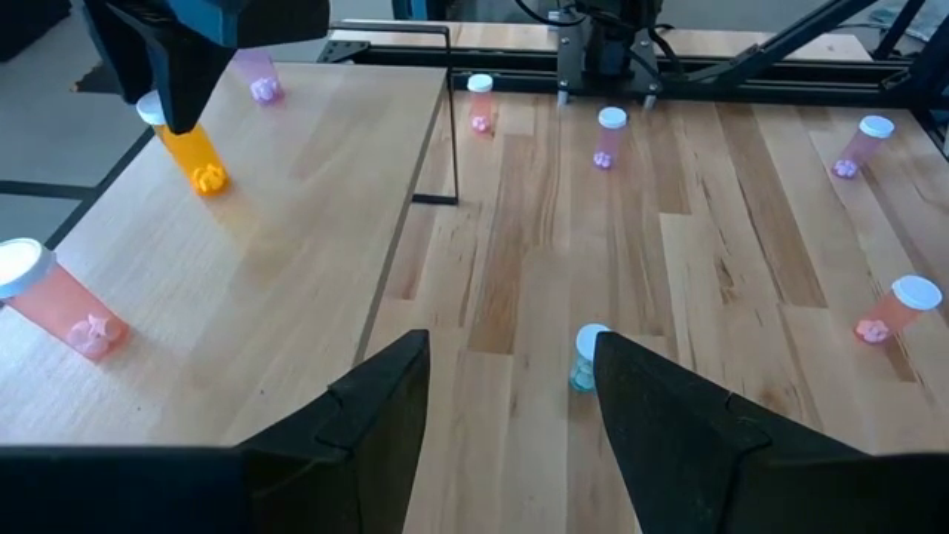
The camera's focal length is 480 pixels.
Please report the left/right offset of the orange-pink bottle at (x=40, y=289) from the gripper. Left 19.3 centimeters.
Across and up/down, how far is the white-capped pink medicine bottle at (x=611, y=113) from where the TCP is pointing? Right 12.5 centimeters and up 4.0 centimeters.
In the direction the gripper is pointing, how far off is the orange-pink bottle at (x=40, y=289)? Approximately 8.6 centimeters.
